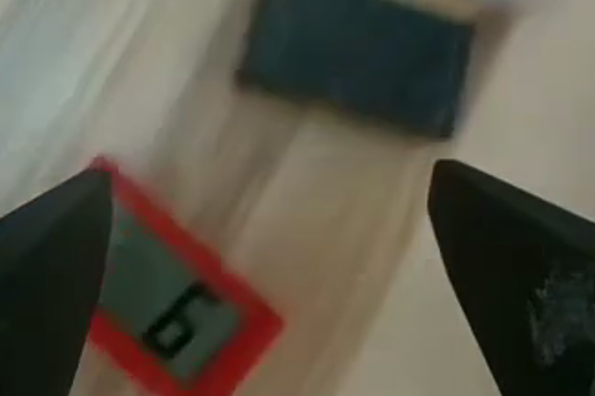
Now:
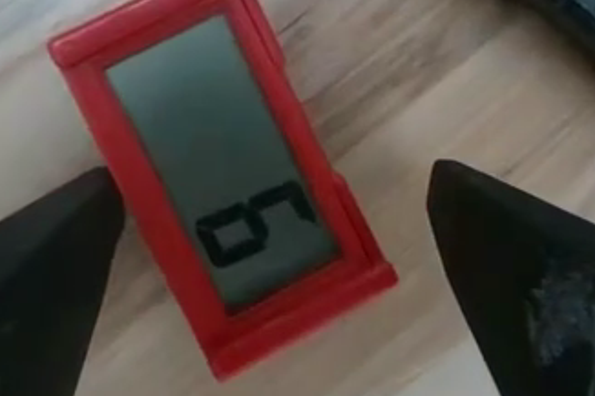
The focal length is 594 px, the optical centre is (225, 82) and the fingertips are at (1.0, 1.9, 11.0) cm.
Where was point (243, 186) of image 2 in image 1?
[167, 294]
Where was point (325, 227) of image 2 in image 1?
[230, 304]
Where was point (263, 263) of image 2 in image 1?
[198, 347]
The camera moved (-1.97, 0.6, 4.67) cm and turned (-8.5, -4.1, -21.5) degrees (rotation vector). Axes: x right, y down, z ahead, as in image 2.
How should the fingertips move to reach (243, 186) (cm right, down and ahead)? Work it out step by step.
Same point in image 1: (167, 294)
Lens distortion: small
Without the rotation = (167, 294) rotated by (8.5, 4.1, 21.5) degrees = (156, 173)
Shift in x = 156 - 243 = -87 px
Pixels from centre = 156 - 225 = -69 px
Depth = (focal length * move right - pixels from centre * move ahead) / shift = (594 * (-1.97) - (-69) * 4.67) / (-87) = (-1170.18 - (-322.23)) / (-87) = -847.95 / (-87) = 9.7 cm
Right of the camera = (x - centre x) * depth / focal length = (243 - 225) * 9.7 / 594 = 0.3 cm
Down from the camera = (y - centre y) * depth / focal length = (186 - 82) * 9.7 / 594 = 1.7 cm
From the fingertips = (right, down, depth) - fingertips = (0.3, 1.7, 9.7) - (1.0, 1.9, 11.0) = (-0.7, -0.2, -1.3) cm
Would closing now pinch that exact spot? yes
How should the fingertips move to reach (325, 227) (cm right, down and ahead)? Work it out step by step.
Same point in image 1: (230, 304)
Lens distortion: small
Without the rotation = (230, 304) rotated by (8.5, 4.1, 21.5) degrees = (208, 205)
Shift in x = 208 - 325 = -117 px
Pixels from centre = 208 - 225 = -17 px
Depth = (focal length * move right - pixels from centre * move ahead) / shift = (594 * (-1.97) - (-17) * 4.67) / (-117) = (-1170.18 - (-79.39)) / (-117) = -1090.79 / (-117) = 9.3 cm
Right of the camera = (x - centre x) * depth / focal length = (325 - 225) * 9.3 / 594 = 1.6 cm
Down from the camera = (y - centre y) * depth / focal length = (227 - 82) * 9.3 / 594 = 2.3 cm
From the fingertips = (right, down, depth) - fingertips = (1.6, 2.3, 9.3) - (1.0, 1.9, 11.0) = (0.6, 0.4, -1.7) cm
Would closing now pinch that exact spot? yes
